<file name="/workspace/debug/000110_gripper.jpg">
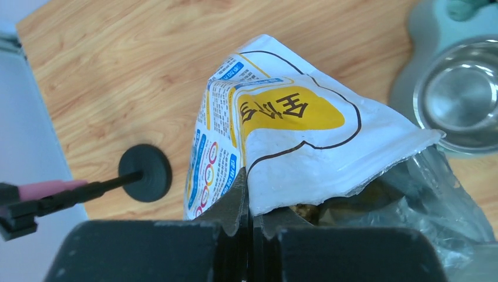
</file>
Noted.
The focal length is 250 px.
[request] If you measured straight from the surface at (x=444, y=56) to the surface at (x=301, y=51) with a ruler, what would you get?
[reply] approximately 0.18m
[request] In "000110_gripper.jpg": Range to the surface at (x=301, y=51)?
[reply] approximately 0.38m
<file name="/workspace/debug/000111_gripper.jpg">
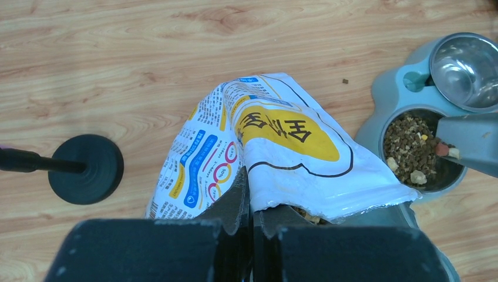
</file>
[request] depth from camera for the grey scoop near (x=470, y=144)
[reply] approximately 0.32m
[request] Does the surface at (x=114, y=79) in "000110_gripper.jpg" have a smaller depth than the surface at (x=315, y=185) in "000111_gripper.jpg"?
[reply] no
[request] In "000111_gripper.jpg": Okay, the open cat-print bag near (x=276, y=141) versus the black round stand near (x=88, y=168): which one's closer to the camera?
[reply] the open cat-print bag
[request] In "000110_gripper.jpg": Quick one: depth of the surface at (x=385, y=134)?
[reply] approximately 0.12m
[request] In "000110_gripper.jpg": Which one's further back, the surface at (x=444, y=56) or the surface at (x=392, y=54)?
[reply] the surface at (x=392, y=54)
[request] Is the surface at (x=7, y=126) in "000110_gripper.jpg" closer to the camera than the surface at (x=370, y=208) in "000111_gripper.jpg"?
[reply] no
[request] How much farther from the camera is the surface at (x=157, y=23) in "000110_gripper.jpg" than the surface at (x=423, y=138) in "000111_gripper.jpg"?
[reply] 0.06m
